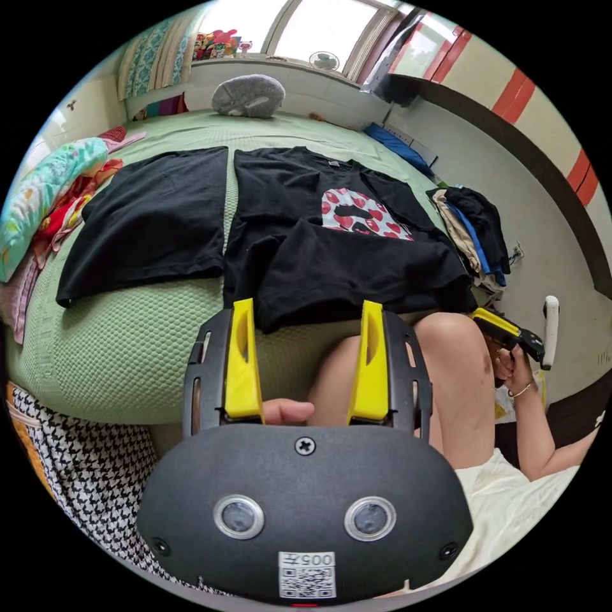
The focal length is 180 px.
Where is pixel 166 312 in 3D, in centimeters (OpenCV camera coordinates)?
(-18.4, 0.3, 18.6)

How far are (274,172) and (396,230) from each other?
1.067 feet

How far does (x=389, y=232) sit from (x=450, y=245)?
0.228 metres

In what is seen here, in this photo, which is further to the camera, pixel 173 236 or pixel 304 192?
pixel 304 192

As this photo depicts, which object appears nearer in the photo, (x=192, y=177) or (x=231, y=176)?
(x=192, y=177)

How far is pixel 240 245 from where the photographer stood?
0.250m

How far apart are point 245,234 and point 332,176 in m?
0.345

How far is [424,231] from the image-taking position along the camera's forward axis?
16.79 inches

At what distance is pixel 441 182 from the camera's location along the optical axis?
3.339 ft

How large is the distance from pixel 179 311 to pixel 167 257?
8.0cm

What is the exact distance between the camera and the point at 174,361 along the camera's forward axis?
17.5 cm

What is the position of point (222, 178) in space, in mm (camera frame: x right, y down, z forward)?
(-172, -257, 272)

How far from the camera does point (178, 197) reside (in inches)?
8.38

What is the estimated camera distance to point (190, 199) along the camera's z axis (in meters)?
0.219

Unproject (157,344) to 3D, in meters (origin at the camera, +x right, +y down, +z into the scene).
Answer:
(-0.188, 0.043, 0.169)

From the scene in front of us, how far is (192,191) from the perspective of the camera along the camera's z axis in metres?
0.231

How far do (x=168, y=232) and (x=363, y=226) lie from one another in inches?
14.22

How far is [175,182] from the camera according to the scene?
0.762ft

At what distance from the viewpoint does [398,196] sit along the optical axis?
18.25 inches

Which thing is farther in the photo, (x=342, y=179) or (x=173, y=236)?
(x=342, y=179)

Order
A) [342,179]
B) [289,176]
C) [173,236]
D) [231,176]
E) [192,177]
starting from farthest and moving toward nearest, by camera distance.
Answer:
[342,179], [289,176], [231,176], [192,177], [173,236]

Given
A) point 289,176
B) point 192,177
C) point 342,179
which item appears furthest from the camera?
point 342,179

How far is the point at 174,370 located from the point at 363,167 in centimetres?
76.9
